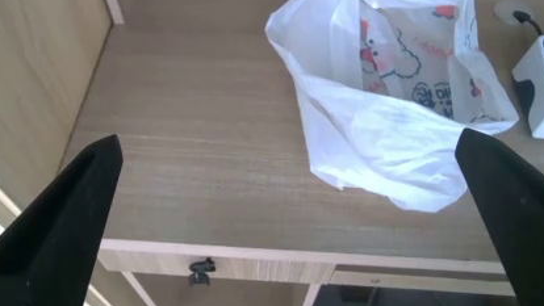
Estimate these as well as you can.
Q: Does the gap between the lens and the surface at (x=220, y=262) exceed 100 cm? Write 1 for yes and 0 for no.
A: 0
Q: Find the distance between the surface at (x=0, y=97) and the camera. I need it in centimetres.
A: about 36.3 cm
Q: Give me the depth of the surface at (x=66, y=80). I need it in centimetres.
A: about 48.7 cm
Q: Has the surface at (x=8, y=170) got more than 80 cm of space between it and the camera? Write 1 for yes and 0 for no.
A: 0
